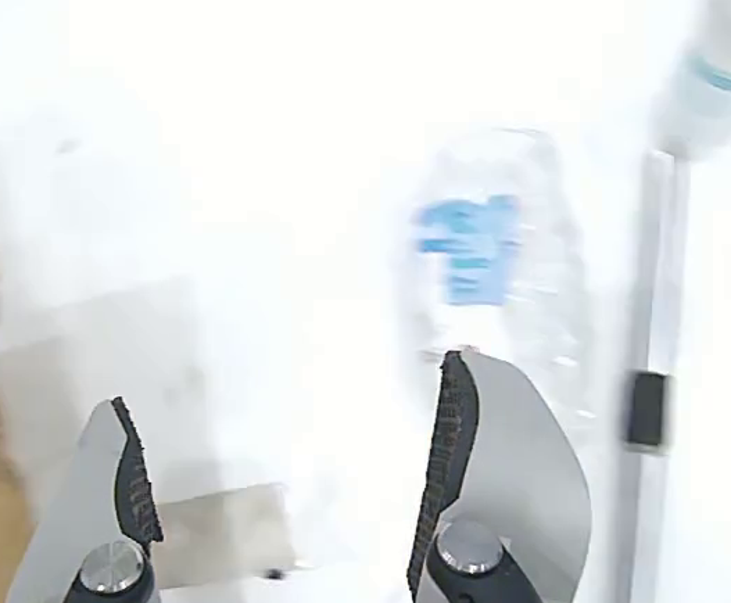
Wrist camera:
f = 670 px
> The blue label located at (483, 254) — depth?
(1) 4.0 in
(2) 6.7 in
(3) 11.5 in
3
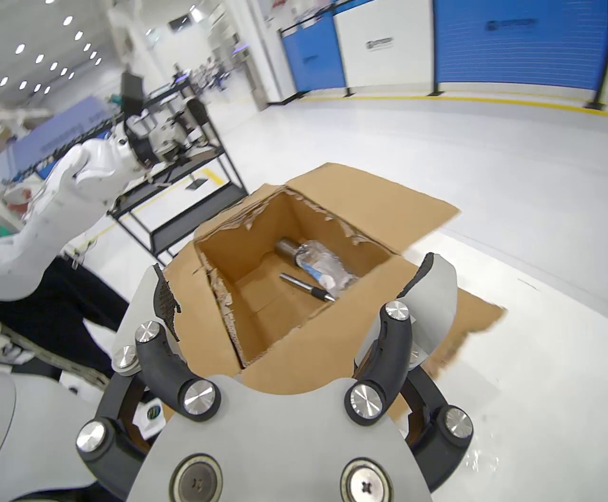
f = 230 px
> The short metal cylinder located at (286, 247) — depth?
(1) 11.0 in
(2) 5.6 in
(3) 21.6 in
3
